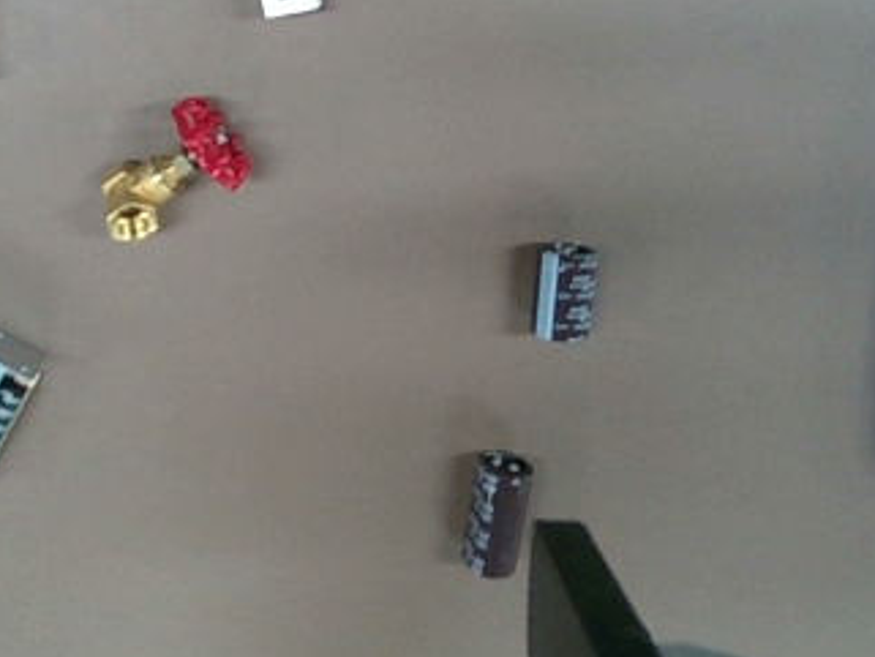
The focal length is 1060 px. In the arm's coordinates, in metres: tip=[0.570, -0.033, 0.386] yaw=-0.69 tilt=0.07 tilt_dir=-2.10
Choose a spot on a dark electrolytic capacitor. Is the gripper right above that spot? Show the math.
Dark electrolytic capacitor: at (502, 472)
Spot straight below the gripper: (255, 178)
Gap right in the image ~ 0.128 m
Gap up in the image ~ -0.158 m
Image right, in the arm's axes = (cos(yaw), sin(yaw)) = (cos(-0.69), sin(-0.69)) = (0.771, -0.637)
Image up, in the arm's axes = (-sin(yaw), cos(yaw)) = (0.637, 0.771)
Move = gap right * image right + gap up * image up = 0.128 * (0.771, -0.637) + (-0.158) * (0.637, 0.771) = (-0.002, -0.203) m
Goal = tip + move = (0.570, -0.033) + (-0.002, -0.203) = (0.568, -0.236) m
Distance to move = sqrt((-0.002)**2 + (-0.203)**2) = 0.203 m
Lined up (within 0.02 m)? 0.203 >= 0.02, so no
